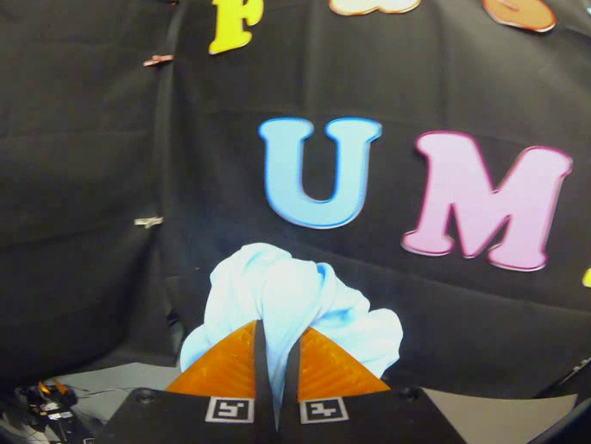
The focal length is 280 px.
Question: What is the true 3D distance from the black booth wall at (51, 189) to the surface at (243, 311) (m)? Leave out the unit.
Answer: 0.927

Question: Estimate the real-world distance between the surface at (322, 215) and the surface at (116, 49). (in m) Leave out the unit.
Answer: 1.015

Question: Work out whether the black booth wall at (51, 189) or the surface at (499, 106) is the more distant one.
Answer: black booth wall at (51, 189)

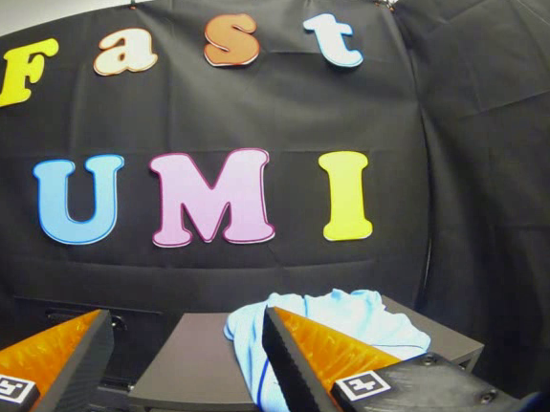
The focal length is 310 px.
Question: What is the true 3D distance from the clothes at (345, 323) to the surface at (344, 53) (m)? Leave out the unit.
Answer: 1.019

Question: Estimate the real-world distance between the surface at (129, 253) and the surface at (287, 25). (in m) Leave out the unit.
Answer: 1.066

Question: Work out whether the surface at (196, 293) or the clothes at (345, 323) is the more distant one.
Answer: surface at (196, 293)

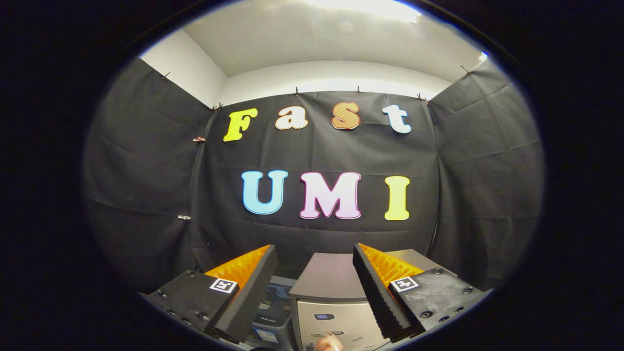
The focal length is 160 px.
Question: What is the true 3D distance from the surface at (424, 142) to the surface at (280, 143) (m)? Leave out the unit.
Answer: 0.998

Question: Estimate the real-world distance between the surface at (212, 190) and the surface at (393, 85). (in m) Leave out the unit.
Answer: 1.866

